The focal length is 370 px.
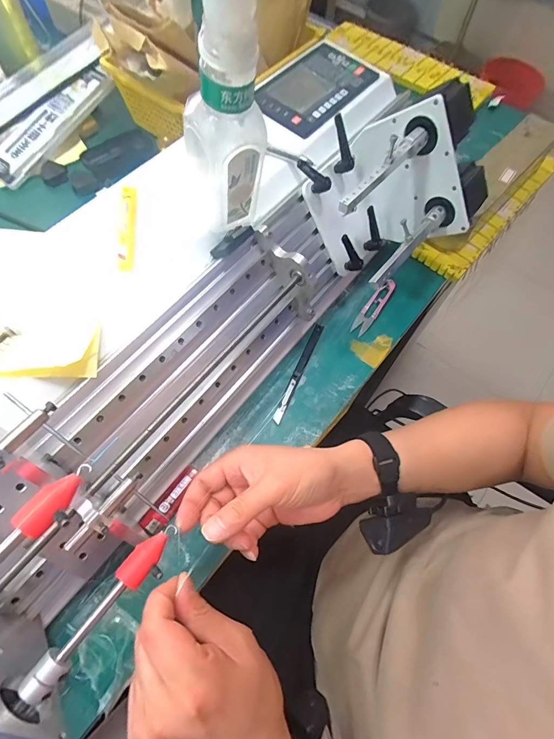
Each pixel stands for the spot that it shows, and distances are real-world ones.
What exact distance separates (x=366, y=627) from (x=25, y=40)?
0.883 meters

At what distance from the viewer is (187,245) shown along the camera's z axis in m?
0.383

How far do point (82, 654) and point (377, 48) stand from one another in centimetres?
103.3

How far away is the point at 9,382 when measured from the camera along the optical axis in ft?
0.988

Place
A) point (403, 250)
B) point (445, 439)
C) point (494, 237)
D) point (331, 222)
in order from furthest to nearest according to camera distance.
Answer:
point (494, 237), point (331, 222), point (403, 250), point (445, 439)

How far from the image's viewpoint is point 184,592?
0.262 metres

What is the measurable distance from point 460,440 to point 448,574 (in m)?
0.121

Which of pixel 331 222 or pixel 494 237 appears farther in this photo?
pixel 494 237

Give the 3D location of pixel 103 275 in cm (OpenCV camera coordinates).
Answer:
(-15.9, -8.5, 35.3)

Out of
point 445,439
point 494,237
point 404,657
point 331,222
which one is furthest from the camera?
point 494,237

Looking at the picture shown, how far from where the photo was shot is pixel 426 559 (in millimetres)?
345

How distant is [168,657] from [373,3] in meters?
2.300

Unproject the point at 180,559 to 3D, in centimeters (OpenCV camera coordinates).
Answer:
(-9.9, 19.6, 37.1)

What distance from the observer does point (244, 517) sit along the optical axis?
277 millimetres

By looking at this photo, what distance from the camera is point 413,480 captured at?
0.355 meters

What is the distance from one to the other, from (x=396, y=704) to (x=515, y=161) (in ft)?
2.476

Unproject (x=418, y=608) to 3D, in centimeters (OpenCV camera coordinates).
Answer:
(12.2, 20.6, 30.5)

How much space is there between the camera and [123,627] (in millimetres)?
344

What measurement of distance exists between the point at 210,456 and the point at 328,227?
306 mm

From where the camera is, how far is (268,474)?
0.967 ft

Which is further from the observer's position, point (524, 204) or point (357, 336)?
point (524, 204)

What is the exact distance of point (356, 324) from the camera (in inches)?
19.72

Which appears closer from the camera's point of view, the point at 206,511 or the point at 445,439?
the point at 206,511
